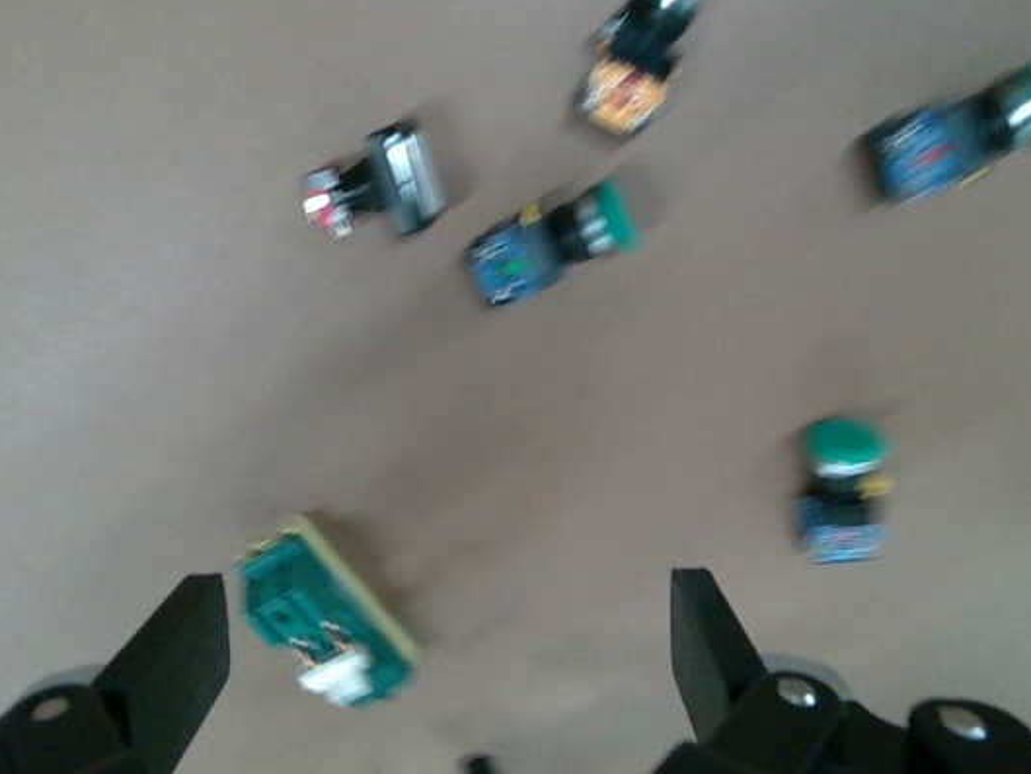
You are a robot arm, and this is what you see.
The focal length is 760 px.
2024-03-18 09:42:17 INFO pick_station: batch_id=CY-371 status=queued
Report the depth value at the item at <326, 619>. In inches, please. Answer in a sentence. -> Relative to the camera, the item at <326, 619> sits at a depth of 16.5 inches.
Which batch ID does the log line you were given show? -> The batch ID in the log line is CY-371.
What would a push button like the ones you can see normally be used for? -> It is normally pressed by hand to switch a machine or circuit on or off.
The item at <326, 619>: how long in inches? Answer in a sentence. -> At full length, the item at <326, 619> measures close to 4.8 inches.
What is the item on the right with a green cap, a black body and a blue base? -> It looks like an electrical push button switch.
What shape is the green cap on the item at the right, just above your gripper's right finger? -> Round
